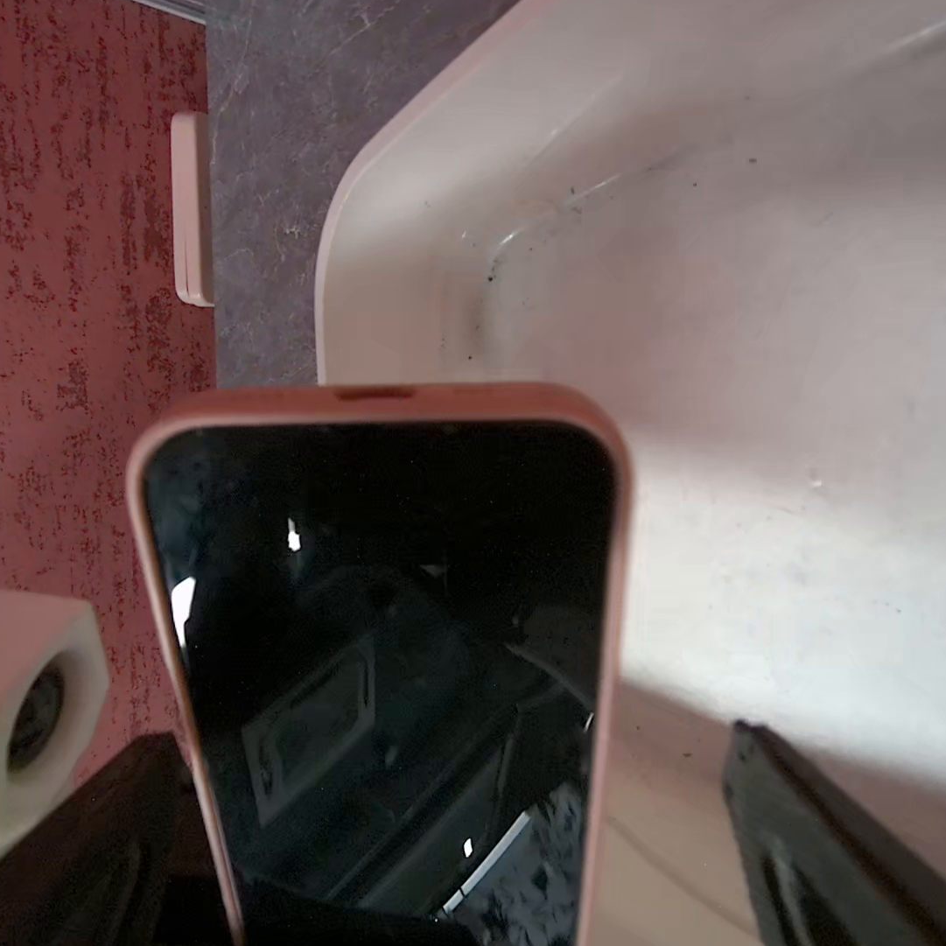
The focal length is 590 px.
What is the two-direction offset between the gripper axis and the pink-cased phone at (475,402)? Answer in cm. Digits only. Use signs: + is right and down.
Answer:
[0.4, -5.7]
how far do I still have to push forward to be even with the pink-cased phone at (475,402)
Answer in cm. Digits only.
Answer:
1.0
